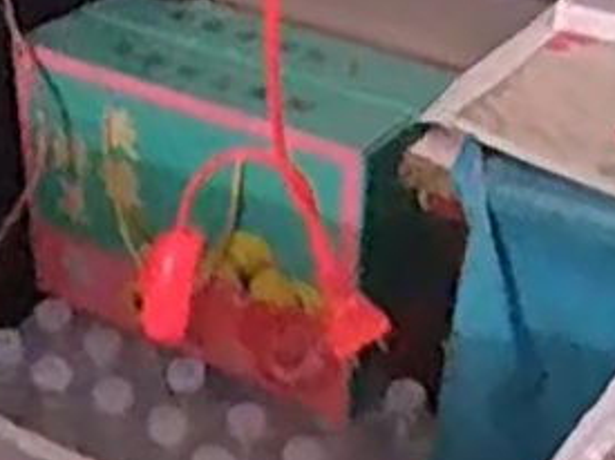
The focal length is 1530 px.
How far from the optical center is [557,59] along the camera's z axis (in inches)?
40.32

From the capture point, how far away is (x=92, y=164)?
3.968 ft

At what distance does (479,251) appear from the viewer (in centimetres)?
92.3

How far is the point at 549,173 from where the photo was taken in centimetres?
89.4

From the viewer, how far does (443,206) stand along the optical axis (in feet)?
3.06

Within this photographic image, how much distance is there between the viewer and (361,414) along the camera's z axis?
3.914 feet

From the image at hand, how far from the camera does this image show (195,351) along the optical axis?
4.052 ft

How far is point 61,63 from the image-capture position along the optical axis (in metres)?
1.19

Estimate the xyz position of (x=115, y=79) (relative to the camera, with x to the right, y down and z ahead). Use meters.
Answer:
(-0.145, -0.114, 1.155)

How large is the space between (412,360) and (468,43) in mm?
244

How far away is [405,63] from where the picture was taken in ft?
3.85

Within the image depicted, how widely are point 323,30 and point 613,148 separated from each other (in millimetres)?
323

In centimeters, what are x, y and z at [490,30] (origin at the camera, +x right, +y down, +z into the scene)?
(13.6, -14.9, 115.5)

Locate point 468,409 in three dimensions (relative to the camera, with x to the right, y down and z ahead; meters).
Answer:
(0.103, 0.115, 0.977)

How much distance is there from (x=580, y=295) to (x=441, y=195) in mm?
101
